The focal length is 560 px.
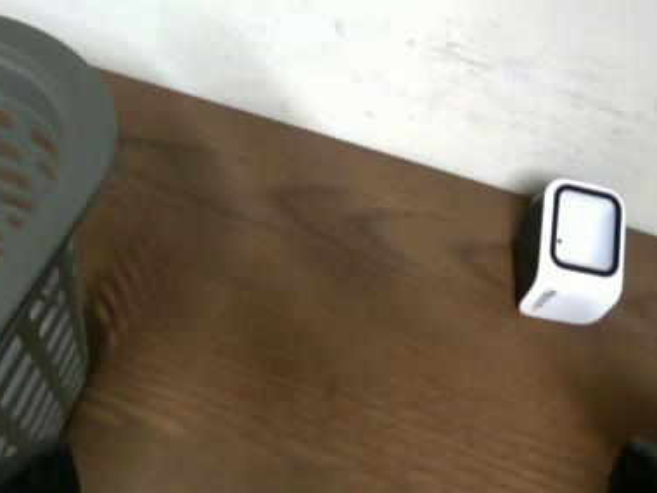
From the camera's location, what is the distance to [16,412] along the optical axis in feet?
1.05

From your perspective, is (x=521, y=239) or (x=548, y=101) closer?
(x=548, y=101)

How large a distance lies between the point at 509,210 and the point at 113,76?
0.46m

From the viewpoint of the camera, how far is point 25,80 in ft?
0.92

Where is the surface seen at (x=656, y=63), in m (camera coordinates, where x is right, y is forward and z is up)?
(0.285, 0.486, 0.159)

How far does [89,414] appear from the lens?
43.8 centimetres

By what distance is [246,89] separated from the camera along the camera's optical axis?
613 mm

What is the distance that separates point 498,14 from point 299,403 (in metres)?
0.37

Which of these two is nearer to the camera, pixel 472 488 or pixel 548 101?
pixel 472 488

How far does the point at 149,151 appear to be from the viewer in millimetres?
582

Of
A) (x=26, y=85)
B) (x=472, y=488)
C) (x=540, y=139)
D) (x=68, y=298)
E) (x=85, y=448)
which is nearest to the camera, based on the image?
(x=26, y=85)

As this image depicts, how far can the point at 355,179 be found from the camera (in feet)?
2.01

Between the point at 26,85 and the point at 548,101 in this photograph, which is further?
the point at 548,101

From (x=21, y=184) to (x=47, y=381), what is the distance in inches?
5.01

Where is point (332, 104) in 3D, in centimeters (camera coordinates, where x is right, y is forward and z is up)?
(0.5, 60.5, 15.1)

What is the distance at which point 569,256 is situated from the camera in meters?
0.53

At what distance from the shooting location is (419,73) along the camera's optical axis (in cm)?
54.9

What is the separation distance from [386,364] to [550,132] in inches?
11.40

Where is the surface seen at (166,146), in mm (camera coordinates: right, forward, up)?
(-167, 590, 104)

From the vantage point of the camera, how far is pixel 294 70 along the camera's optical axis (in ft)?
1.90

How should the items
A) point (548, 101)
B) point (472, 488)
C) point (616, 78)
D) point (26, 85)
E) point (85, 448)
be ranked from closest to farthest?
point (26, 85) < point (85, 448) < point (472, 488) < point (616, 78) < point (548, 101)

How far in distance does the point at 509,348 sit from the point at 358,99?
295 mm

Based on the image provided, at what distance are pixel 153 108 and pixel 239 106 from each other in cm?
9.3
